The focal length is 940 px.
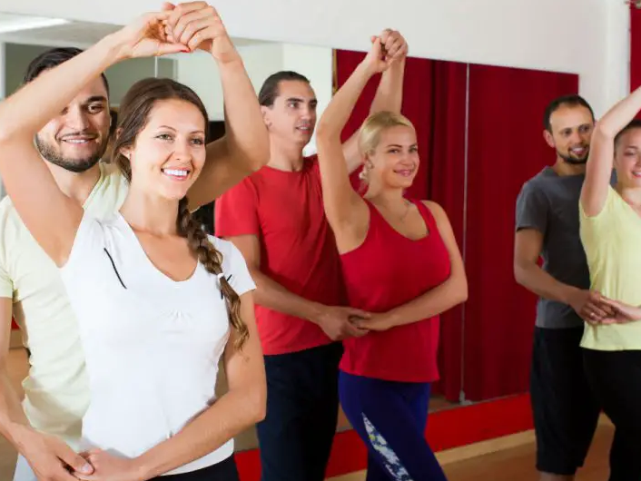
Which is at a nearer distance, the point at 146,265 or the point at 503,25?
the point at 146,265

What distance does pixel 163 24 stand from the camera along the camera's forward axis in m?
1.72

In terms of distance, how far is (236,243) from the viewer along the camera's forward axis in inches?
124

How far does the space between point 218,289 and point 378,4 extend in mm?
2856

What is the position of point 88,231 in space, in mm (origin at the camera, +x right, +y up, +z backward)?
(-416, 15, -1680)

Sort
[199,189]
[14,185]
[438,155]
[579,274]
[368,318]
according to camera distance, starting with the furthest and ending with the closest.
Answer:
[438,155]
[579,274]
[368,318]
[199,189]
[14,185]

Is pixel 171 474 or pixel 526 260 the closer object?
pixel 171 474

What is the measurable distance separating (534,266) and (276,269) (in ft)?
3.50

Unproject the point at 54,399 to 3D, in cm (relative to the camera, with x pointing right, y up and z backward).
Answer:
(-55, -33, -193)

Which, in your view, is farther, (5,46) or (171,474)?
(5,46)

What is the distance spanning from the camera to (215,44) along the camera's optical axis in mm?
1823

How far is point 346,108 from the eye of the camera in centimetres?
276

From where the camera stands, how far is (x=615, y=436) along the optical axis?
11.3 feet

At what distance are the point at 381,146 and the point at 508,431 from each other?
2583mm

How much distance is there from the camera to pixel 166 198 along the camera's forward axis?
1.77 m

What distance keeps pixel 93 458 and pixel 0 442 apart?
1754 mm

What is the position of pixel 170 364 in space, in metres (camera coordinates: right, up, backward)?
(-0.26, -0.22, -1.65)

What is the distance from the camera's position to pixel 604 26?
17.8ft

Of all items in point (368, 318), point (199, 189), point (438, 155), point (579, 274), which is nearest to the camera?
point (199, 189)

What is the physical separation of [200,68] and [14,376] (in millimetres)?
1609

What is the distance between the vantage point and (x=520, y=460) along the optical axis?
4827 millimetres

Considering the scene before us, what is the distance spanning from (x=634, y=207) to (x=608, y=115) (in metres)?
0.42

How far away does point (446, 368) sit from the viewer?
481cm
